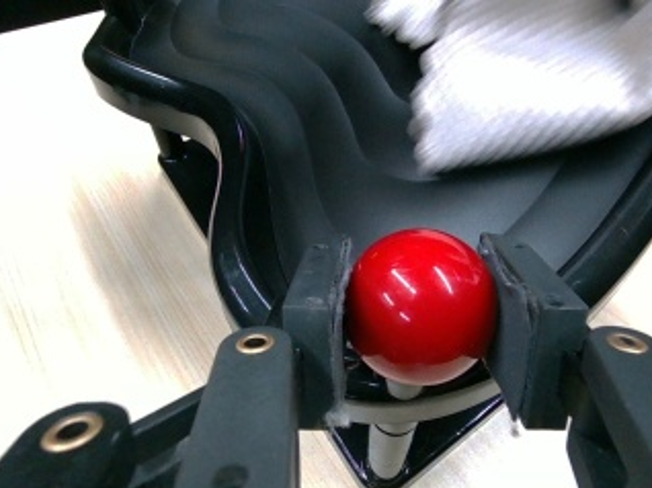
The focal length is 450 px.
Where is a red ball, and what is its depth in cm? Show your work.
Location: (419, 304)
Edges: (421, 228), (421, 384)
Apparent span = 384 − 228 = 156 px
True span ≈ 3.0 cm
Depth = focal length × true span ÷ apparent span = 450 × 3.0 ÷ 156 = 8.7 cm
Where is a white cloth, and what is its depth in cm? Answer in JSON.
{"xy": [566, 76], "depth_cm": 14.6}
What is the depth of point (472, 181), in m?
0.162
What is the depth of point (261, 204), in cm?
14.3
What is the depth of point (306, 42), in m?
0.204
